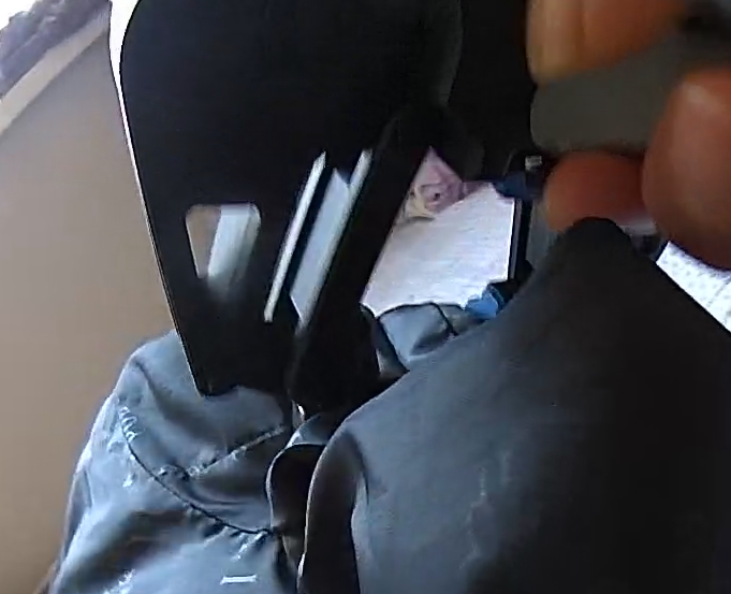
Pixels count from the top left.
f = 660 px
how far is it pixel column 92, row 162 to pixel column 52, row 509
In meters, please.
0.520
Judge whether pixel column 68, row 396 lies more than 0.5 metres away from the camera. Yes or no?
Yes.
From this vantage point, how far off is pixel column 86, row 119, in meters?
0.920
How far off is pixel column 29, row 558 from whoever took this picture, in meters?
0.904
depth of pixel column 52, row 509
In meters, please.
0.922
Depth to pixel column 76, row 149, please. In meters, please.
0.919
